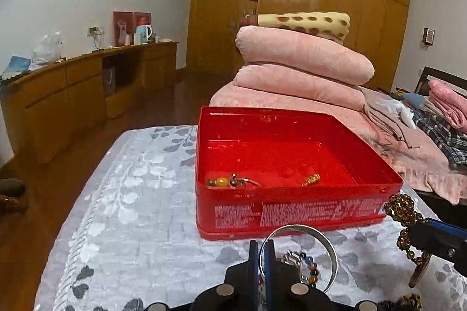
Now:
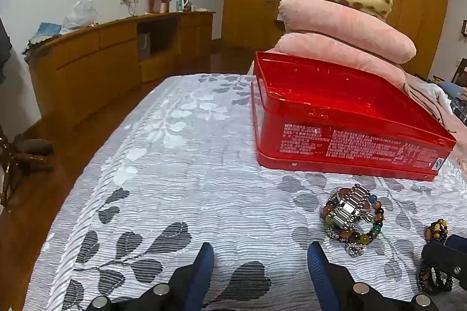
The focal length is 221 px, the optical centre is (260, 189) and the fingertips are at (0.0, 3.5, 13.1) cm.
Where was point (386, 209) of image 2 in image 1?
[323, 267]
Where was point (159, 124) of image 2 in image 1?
[114, 196]
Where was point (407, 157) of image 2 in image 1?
[347, 211]
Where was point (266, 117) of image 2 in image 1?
[198, 201]
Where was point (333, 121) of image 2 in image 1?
[260, 198]
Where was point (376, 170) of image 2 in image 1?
[315, 227]
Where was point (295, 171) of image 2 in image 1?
[234, 240]
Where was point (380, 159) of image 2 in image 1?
[317, 219]
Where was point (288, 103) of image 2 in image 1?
[215, 190]
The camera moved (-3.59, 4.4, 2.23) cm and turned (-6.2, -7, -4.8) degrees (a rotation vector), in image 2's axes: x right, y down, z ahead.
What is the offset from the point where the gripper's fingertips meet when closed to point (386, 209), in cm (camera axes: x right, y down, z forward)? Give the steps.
In image 1: (323, 267)
Lens distortion: too large to triangulate
Estimated depth ≈ 18.4 cm
Right of the camera ≈ 11.9 cm
Down from the camera ≈ 1.8 cm
From the fingertips = (right, down, depth) - fingertips = (11.9, 1.8, 18.4) - (0.0, 3.5, 13.1) = (11.9, -1.7, 5.3) cm
Between the fingers? no
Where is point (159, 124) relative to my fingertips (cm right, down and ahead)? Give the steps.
In image 1: (114, 196)
Lens distortion: too large to triangulate
Estimated depth ≈ 23.7 cm
Right of the camera ≈ -12.1 cm
Down from the camera ≈ -7.8 cm
From the fingertips = (right, down, depth) - fingertips = (-12.1, -7.8, 23.7) - (0.0, 3.5, 13.1) = (-12.1, -11.3, 10.6) cm
Between the fingers? no
